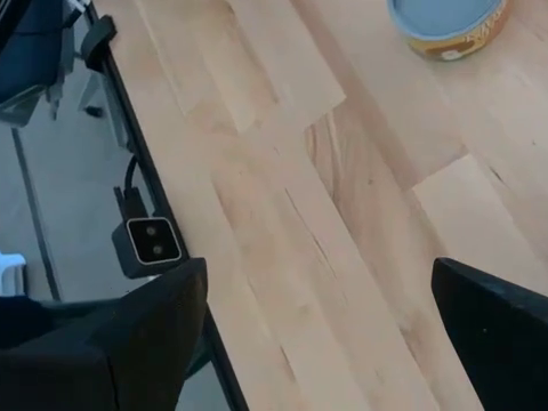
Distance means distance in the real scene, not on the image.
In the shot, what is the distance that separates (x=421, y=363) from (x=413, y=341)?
14mm

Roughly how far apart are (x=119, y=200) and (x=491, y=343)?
319 millimetres

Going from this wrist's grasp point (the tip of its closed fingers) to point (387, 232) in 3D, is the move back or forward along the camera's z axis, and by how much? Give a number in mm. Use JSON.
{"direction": "forward", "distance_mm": 134}

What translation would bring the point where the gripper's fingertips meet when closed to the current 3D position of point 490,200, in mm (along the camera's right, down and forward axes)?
(111, -22, 101)

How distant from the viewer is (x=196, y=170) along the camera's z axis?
0.340 metres

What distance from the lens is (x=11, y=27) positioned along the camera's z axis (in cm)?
54.4

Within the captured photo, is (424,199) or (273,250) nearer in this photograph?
(424,199)

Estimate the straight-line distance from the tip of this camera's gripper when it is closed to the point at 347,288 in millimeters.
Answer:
158

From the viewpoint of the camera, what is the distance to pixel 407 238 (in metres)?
0.236

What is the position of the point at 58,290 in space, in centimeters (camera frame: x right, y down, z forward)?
(-118.6, 47.1, 208.1)

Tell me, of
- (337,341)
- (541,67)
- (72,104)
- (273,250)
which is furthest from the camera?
(72,104)

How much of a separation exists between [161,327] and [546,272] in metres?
0.208

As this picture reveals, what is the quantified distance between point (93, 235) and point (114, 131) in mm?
546

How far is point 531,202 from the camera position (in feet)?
0.651

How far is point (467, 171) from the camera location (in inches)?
8.52

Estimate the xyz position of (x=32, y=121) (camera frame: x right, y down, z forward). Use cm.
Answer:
(-143.9, -50.1, 226.4)

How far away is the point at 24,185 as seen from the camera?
90.84 inches

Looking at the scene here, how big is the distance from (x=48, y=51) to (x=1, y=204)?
67.95 inches

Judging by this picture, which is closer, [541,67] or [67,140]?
[541,67]

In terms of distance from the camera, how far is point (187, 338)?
3.60 inches

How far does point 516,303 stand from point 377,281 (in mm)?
177

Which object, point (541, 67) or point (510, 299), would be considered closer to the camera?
point (510, 299)

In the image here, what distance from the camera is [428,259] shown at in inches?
8.97

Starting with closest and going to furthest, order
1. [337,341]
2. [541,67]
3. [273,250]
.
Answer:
[541,67], [337,341], [273,250]

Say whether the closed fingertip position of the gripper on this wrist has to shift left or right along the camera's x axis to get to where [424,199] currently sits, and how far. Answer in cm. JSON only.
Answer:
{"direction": "right", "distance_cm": 8.0}

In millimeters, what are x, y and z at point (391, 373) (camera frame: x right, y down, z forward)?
(78, 112, 240)

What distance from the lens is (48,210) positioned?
2144mm
